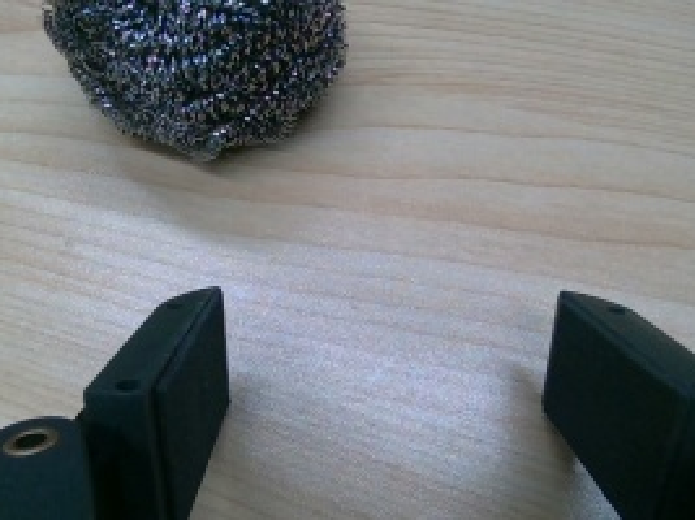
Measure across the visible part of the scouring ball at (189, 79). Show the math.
True size ≈ 5.7 cm
Opposite edges: (76, 79), (334, 79)
Size in the image = 334 − 76 = 258 px
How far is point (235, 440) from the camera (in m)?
0.105
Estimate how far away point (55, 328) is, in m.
0.116
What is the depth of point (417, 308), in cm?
11.9
